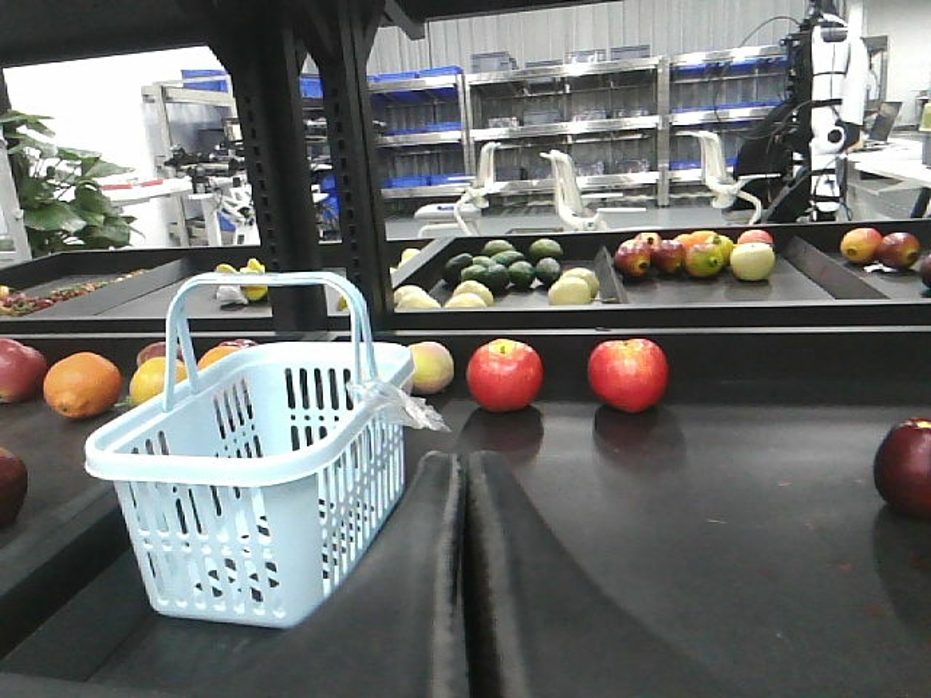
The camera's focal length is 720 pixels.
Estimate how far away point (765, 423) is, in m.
0.838
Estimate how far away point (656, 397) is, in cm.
88.4
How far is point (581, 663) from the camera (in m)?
0.063
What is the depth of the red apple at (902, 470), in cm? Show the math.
True span ≈ 7.8 cm
Endpoints: (902, 422), (902, 512)
Span in pixels = 512 − 422 = 90 px
Distance from the camera = focal length × true span ÷ span in pixels = 720 × 7.8 ÷ 90 = 62.4 cm
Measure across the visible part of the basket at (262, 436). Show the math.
True span ≈ 29.8 cm
Endpoints: (156, 610), (354, 286)
Span in pixels = √((354 − 156)² + (610 − 286)²) = 380 px
